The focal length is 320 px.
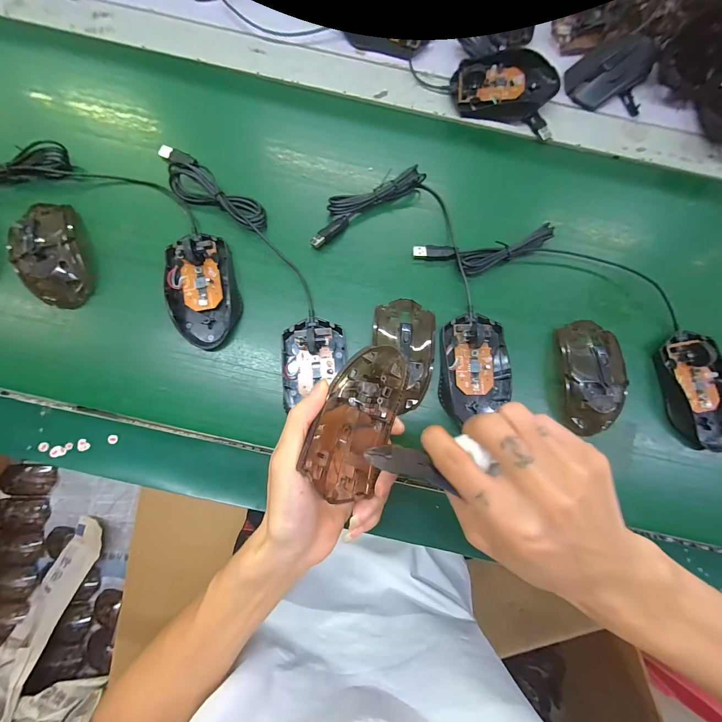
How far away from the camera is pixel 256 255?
0.325m

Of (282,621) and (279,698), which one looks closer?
(279,698)

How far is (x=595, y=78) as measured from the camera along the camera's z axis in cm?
36.1

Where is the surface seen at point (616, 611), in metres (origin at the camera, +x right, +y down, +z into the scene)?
(0.141, 0.138, 0.175)

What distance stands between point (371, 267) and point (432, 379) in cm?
13.2

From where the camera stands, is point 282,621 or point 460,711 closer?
point 460,711

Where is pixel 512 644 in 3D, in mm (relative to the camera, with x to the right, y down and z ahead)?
(285, 534, 598)

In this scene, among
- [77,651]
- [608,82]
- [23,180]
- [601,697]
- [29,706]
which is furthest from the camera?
[601,697]

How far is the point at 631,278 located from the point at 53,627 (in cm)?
102.5

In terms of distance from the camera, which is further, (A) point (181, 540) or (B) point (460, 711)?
(A) point (181, 540)

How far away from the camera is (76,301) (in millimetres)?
310

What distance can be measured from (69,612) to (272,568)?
711 mm

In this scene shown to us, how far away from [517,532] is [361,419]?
0.408 feet

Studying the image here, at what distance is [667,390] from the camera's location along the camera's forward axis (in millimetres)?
314

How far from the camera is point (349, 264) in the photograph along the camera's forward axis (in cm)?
32.9

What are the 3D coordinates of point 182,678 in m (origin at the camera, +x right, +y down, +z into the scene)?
(-0.129, 0.230, 0.230)

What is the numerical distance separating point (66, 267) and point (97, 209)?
73 mm

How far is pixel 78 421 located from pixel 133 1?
0.488 m

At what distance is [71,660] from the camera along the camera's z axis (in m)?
0.588

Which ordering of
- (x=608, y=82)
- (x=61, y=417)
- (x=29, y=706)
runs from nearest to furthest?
(x=61, y=417) < (x=608, y=82) < (x=29, y=706)

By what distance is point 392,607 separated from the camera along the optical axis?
37.6 cm

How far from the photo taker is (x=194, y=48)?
366mm

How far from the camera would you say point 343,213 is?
1.093 feet
